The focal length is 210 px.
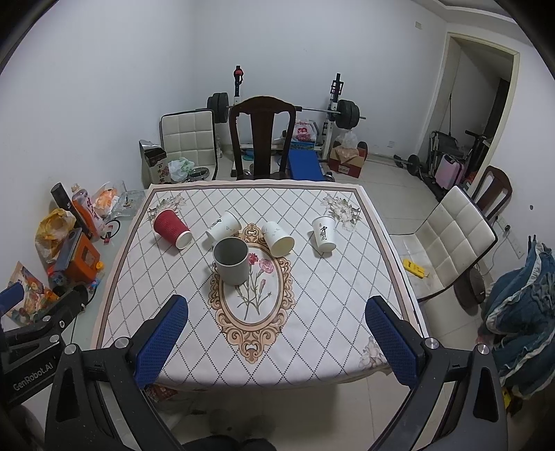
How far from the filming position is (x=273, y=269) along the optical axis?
58.7 cm

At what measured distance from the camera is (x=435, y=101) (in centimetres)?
191.8

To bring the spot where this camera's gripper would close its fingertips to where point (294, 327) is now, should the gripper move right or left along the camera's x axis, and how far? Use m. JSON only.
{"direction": "right", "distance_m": 0.043}

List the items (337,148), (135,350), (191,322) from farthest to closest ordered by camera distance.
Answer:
(337,148)
(191,322)
(135,350)

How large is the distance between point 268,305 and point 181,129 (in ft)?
4.608

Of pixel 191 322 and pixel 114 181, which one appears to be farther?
pixel 114 181

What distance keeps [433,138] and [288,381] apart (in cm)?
341.1

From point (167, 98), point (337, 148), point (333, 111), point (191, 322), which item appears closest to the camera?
point (191, 322)

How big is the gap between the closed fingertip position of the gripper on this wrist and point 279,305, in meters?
0.412

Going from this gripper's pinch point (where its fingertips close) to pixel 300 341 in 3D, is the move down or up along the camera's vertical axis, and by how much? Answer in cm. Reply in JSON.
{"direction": "down", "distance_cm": 21.3}

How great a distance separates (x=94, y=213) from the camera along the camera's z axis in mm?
557

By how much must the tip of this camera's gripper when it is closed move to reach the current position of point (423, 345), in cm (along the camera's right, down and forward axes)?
(6.2, 1.0, -6.3)

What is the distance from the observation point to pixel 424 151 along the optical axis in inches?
100.33

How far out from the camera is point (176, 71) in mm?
1298

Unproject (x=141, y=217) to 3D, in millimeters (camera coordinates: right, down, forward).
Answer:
(-506, -68, 689)

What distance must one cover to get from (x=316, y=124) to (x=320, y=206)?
2.047m

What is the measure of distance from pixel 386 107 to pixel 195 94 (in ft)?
7.810

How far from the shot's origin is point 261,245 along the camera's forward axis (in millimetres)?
641

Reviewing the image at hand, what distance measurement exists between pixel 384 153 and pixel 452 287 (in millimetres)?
2162

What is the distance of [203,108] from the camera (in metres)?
2.044

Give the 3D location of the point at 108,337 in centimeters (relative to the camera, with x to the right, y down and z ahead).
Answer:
(-45.1, 27.3, 39.5)

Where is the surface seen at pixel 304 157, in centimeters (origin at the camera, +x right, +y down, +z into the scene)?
(28.1, -76.8, 199.6)

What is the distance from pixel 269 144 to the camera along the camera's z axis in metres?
1.347

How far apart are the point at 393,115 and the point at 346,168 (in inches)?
46.41

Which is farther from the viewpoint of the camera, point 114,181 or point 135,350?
point 114,181

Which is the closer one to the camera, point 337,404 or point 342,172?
point 337,404

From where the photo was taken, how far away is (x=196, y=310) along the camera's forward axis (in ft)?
1.605
